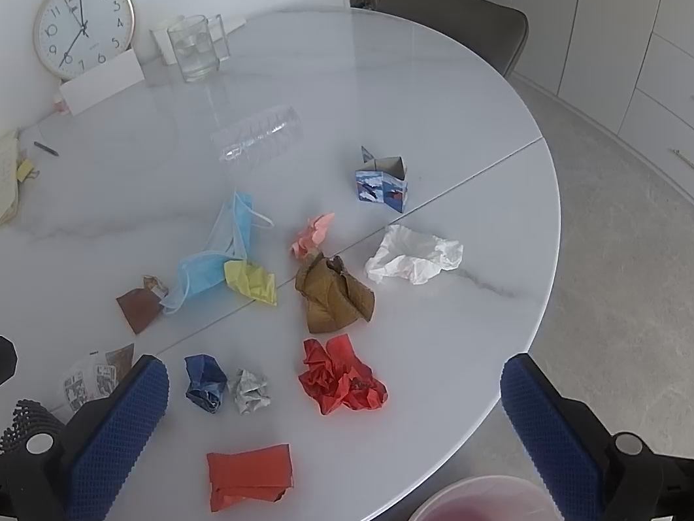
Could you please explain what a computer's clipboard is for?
It temporarily stores text, images or files that you copy or cut so that you can paste them elsewhere.
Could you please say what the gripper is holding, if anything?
Nothing; it's empty
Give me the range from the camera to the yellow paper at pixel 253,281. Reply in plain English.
Looking through the camera, the yellow paper at pixel 253,281 is about 413 millimetres away.
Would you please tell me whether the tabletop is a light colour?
Yes, it is
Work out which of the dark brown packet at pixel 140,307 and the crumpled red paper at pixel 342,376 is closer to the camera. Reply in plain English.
In the comparison between the dark brown packet at pixel 140,307 and the crumpled red paper at pixel 342,376, the closer to the camera is the crumpled red paper.
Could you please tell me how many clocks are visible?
One
